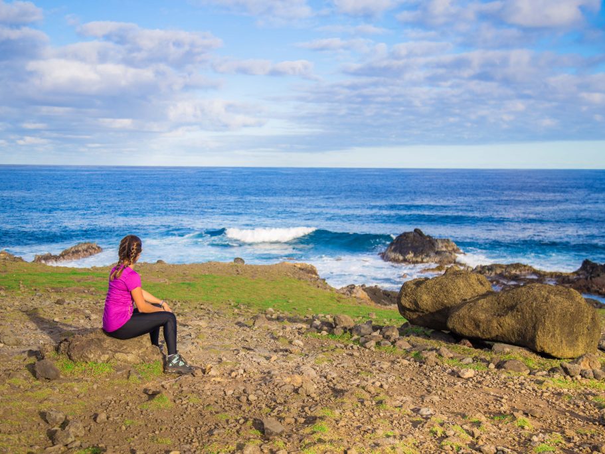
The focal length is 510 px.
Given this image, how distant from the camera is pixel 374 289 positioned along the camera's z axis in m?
25.5

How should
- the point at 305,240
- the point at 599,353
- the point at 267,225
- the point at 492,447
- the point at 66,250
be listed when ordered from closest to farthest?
the point at 492,447
the point at 599,353
the point at 66,250
the point at 305,240
the point at 267,225

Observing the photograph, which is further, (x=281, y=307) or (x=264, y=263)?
(x=264, y=263)

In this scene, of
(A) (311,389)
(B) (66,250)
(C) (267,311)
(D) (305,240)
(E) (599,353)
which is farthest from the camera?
(D) (305,240)

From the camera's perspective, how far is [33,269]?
2197cm

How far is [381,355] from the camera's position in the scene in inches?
410

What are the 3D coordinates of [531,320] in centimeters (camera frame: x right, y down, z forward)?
(460, 188, 1030)

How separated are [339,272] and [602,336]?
21.8 meters

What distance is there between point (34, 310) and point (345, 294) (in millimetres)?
13766

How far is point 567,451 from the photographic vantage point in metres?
6.55

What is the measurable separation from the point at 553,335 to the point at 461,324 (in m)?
1.76

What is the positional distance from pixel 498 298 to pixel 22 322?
10.2 metres

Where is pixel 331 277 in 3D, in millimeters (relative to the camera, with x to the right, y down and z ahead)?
(1913, 3311, 33489)

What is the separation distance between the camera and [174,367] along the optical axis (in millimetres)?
8269

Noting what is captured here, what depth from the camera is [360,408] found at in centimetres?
752

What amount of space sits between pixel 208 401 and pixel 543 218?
66562 millimetres

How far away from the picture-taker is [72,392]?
7.39m

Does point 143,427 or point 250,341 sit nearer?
point 143,427

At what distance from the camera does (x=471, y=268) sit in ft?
121

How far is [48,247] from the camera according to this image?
44.5m

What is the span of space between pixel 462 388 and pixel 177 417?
470cm

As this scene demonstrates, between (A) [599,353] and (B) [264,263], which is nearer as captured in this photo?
(A) [599,353]

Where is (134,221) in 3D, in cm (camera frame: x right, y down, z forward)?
(-2056, -72, 6233)
